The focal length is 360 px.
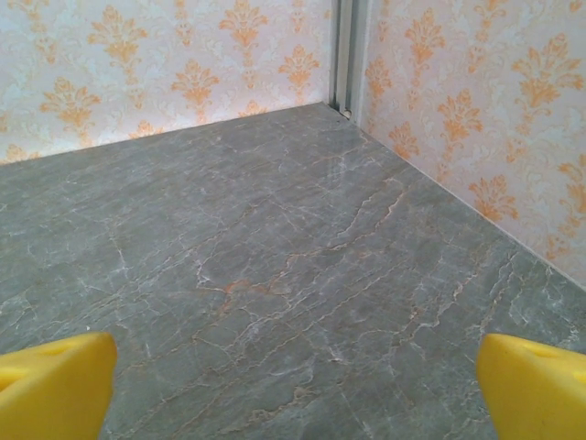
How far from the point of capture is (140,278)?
0.24 m

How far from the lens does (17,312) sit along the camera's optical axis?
223mm

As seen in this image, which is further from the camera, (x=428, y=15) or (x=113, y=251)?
(x=428, y=15)

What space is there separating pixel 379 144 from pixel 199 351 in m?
0.28

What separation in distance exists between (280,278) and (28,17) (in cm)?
36.0

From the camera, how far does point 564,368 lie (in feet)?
0.24

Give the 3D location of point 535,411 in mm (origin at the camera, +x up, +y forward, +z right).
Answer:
(-40, 73, 49)

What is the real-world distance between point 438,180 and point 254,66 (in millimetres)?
273

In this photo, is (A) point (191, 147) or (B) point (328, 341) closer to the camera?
(B) point (328, 341)

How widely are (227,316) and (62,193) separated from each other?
21.8 centimetres

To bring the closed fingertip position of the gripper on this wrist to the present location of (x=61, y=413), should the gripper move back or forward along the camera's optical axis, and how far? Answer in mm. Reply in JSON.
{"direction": "back", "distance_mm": 20}

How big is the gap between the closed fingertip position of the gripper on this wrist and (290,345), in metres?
0.12

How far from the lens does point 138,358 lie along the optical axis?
19.8cm

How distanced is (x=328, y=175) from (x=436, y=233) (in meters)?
0.12

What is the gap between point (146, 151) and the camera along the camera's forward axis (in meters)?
0.39

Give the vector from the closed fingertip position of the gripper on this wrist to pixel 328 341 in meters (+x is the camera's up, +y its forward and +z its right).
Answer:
(-0.036, 0.111, 0.018)

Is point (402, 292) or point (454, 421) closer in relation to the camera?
point (454, 421)

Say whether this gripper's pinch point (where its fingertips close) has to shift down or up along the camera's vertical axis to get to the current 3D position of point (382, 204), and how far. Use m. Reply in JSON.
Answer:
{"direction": "up", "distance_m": 0.046}

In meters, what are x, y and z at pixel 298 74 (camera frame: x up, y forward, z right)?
(0.198, 0.498, 0.002)

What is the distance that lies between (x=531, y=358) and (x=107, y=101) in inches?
18.31

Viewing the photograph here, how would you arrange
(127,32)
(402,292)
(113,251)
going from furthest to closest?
(127,32), (113,251), (402,292)

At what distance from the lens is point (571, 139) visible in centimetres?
27.3

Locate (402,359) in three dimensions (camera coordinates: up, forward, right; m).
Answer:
(-0.078, 0.195, 0.058)

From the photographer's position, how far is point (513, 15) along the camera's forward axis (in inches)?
11.36

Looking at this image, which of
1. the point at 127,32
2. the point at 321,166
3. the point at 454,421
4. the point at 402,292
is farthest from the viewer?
the point at 127,32

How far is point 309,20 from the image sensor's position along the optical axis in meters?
0.46

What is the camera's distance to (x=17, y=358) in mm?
75
